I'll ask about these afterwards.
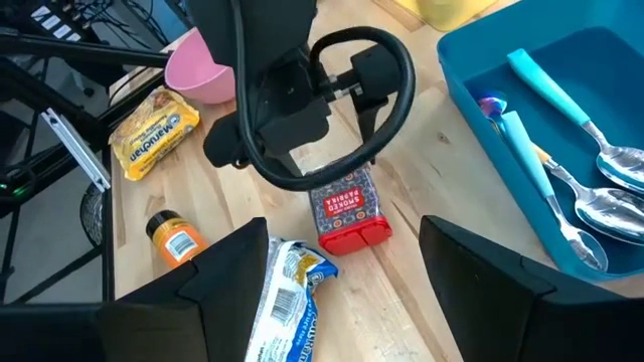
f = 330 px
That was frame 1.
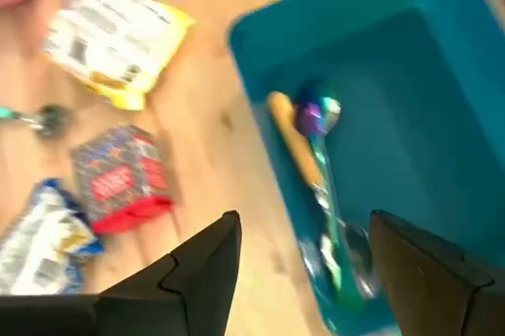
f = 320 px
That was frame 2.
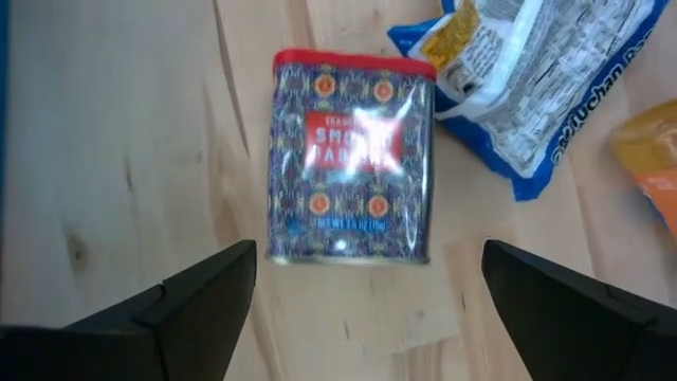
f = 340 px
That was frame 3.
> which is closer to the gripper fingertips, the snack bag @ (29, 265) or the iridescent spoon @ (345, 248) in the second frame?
iridescent spoon
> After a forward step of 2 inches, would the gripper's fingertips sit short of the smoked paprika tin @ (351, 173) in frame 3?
no
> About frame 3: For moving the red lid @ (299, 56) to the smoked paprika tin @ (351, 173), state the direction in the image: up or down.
down
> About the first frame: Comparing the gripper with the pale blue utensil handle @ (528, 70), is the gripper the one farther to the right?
no
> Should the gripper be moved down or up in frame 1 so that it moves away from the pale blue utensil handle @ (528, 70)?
down
